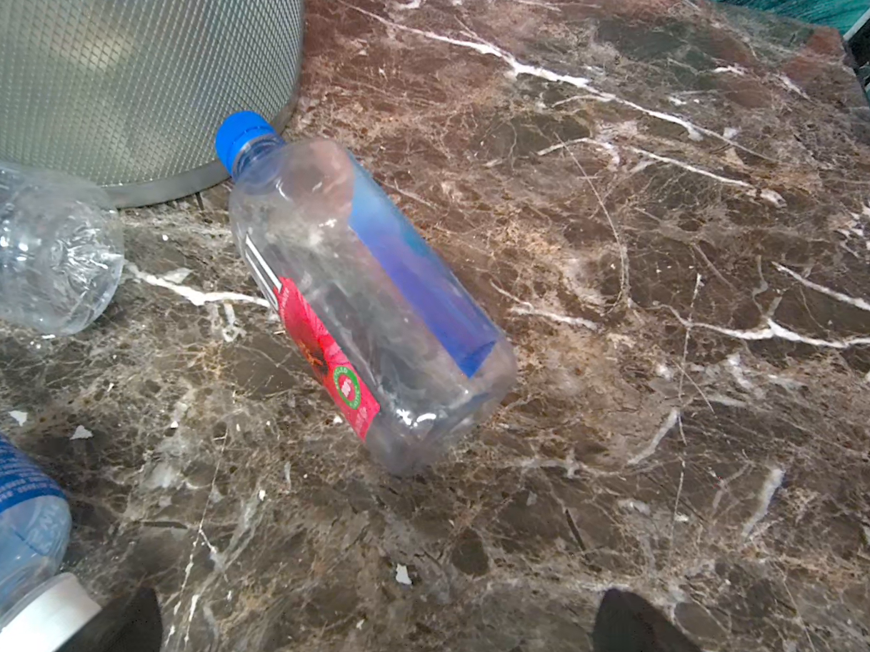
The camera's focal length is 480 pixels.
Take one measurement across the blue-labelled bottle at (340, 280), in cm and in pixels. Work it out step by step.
Real span ≈ 6.4 cm
Edge pixels: (286, 326), (410, 223)
Span in the image = √((410 - 286)² + (326 - 223)²) = 161 px
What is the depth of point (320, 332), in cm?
18.2
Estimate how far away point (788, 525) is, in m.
0.224
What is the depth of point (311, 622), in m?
0.188
